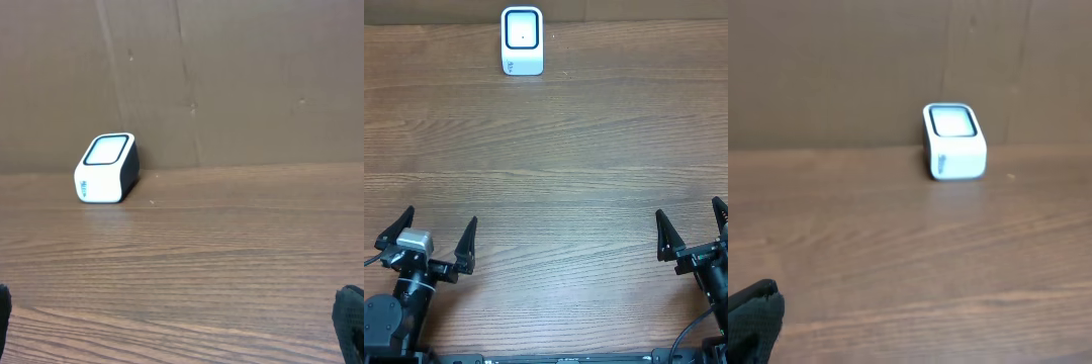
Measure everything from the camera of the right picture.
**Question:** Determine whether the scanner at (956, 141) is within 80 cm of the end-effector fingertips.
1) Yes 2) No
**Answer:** 1) Yes

